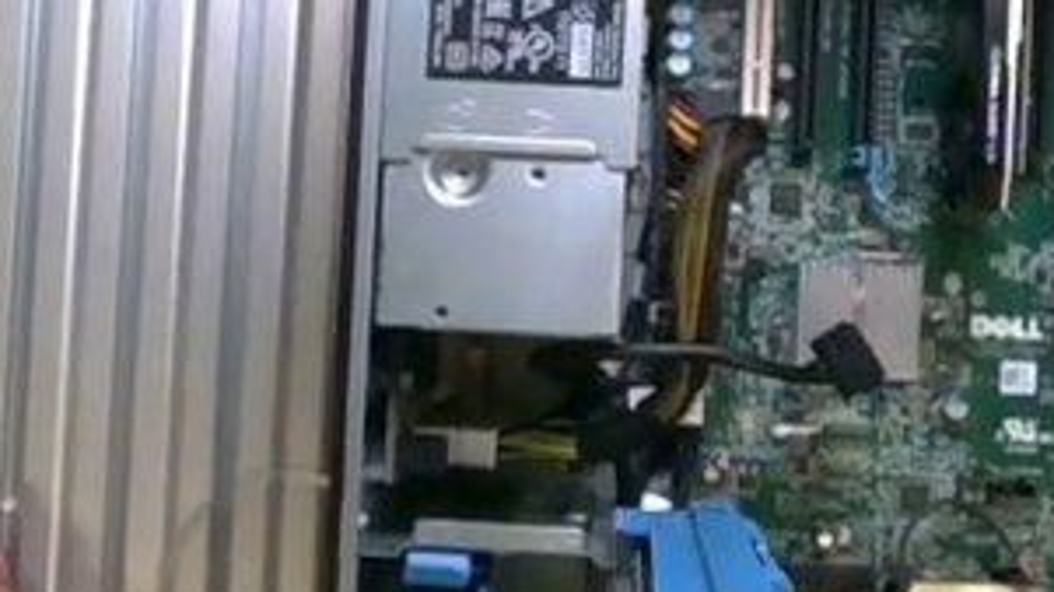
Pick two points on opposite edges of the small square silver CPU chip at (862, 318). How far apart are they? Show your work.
True size ≈ 4.5 cm
Opposite edges: (796, 318), (922, 318)
Size in pixels = 922 - 796 = 126 px
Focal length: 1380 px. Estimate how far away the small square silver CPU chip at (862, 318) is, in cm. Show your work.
Distance from the camera = focal length · true size / size in pixels = 1380 · 4.5 / 126 = 49.3 cm
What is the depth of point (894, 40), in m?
0.505
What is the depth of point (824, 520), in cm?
50.1
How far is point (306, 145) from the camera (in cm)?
52.8
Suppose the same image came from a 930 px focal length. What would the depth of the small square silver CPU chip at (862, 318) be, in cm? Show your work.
Distance from the camera = focal length · true size / size in pixels = 930 · 4.5 / 126 = 33.2 cm
